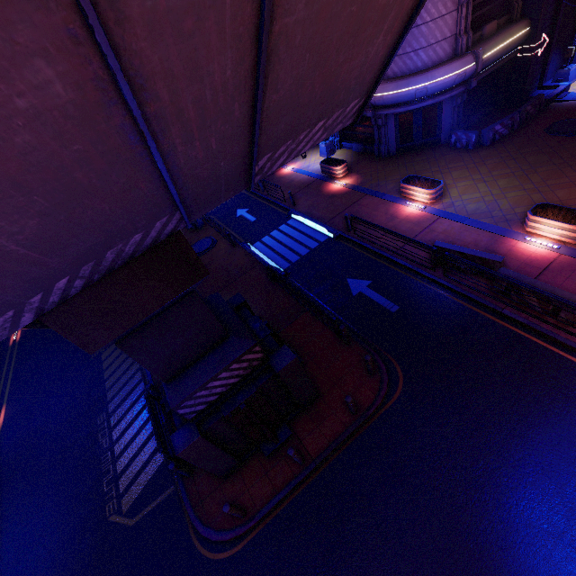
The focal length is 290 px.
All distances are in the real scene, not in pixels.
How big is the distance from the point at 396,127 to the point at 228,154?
19.0 metres

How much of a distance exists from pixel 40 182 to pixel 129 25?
61.7 inches

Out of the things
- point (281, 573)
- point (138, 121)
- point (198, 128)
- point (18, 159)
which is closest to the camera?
point (18, 159)

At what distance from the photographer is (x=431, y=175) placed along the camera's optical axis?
56.3 feet

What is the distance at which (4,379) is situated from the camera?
669 inches

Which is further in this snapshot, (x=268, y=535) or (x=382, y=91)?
(x=382, y=91)

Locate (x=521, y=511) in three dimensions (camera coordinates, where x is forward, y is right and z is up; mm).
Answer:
(6832, 5540, -5305)

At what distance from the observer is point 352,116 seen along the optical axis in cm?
604

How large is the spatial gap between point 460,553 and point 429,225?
485 inches

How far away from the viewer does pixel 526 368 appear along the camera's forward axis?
8.84 metres

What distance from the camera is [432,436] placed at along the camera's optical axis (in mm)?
8398

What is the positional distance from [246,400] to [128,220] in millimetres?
5828

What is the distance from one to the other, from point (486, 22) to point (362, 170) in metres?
9.88

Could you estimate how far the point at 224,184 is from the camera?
4945mm

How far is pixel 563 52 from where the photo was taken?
19.9 meters

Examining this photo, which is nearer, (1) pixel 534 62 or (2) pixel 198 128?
(2) pixel 198 128

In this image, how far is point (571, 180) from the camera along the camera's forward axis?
1331 cm

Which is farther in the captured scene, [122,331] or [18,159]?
[122,331]

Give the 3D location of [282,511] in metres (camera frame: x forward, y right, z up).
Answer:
(8.31, -0.17, -6.46)

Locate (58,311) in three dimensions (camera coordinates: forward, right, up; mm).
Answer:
(4863, -3868, -403)

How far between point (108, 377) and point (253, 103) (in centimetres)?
1527

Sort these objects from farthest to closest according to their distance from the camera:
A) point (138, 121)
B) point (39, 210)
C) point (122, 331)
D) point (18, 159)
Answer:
point (122, 331) > point (39, 210) > point (138, 121) > point (18, 159)

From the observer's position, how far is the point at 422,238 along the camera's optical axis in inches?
544
